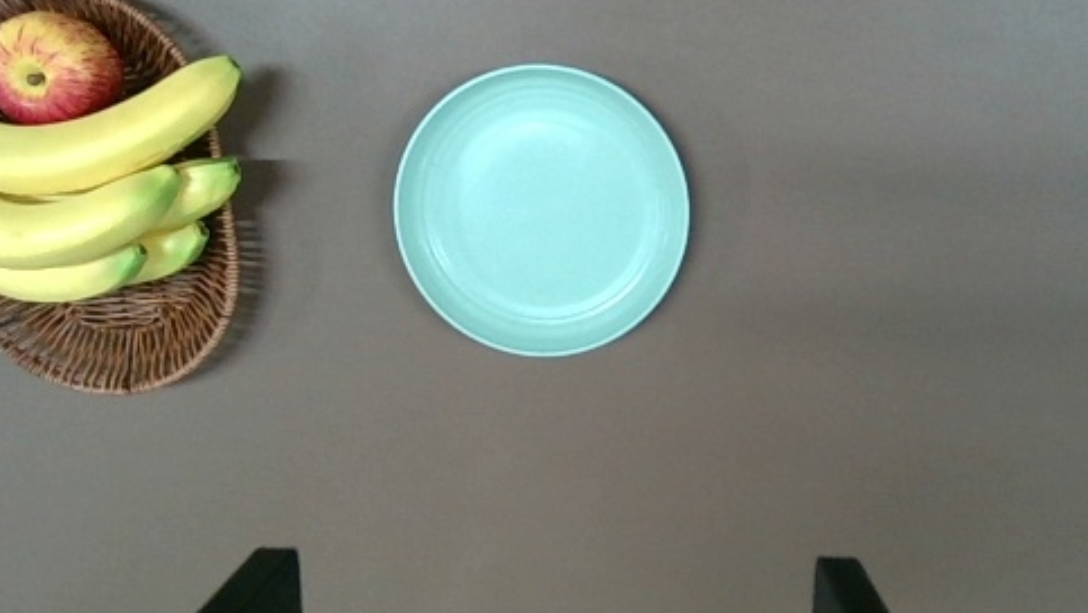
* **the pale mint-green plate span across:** 8 inches.
